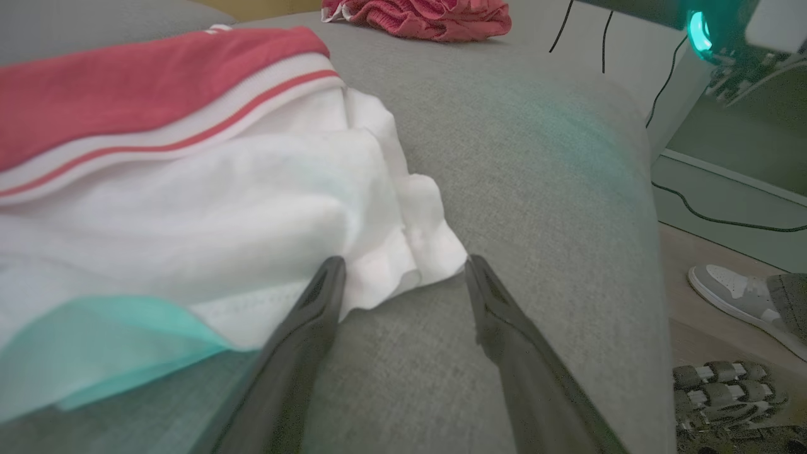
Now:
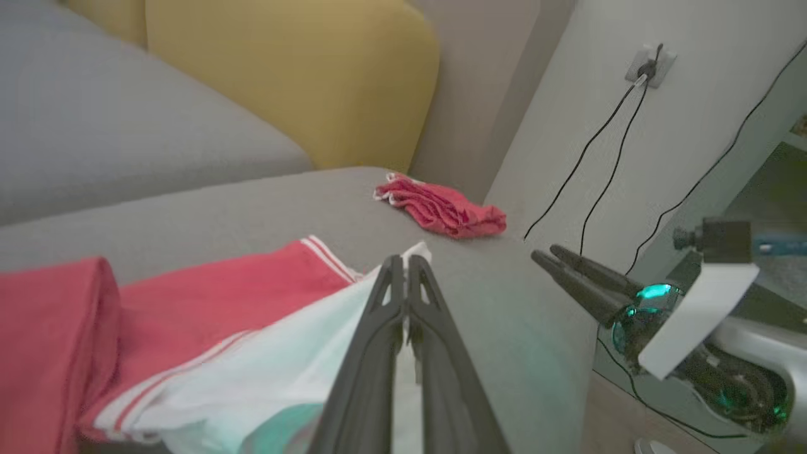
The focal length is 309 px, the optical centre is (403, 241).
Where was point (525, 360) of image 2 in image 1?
[569, 151]
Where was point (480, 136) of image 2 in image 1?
out of view
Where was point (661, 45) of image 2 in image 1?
out of view
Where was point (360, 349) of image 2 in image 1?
on the gripper
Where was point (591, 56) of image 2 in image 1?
out of view
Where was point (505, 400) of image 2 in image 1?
[552, 194]
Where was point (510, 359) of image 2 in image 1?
[547, 151]
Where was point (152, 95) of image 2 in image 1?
out of view
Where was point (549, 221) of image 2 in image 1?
[561, 55]
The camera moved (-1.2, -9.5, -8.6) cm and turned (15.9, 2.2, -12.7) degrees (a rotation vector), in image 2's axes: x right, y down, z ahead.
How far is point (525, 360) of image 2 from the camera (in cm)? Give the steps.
Match in image 1: (569, 151)
Lens distortion: small
With the camera's turn undone = (569, 151) rotated by (-15.9, -2.2, 12.7) degrees = (556, 275)
Parallax in y = 275 − 360 = -85 px
Pixels from centre = 275 − 241 = 34 px
Depth = (focal length × move down − pixels from centre × move ahead) / parallax = (309 × (-9.5) − 34 × (-8.6)) / (-85) = (-2935.5 − (-292.4)) / (-85) = -2643.1 / (-85) = 31.1 cm
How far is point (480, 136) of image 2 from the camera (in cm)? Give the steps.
Match in image 1: out of view, so can't triangulate
Estimated depth ≈ 82.3 cm
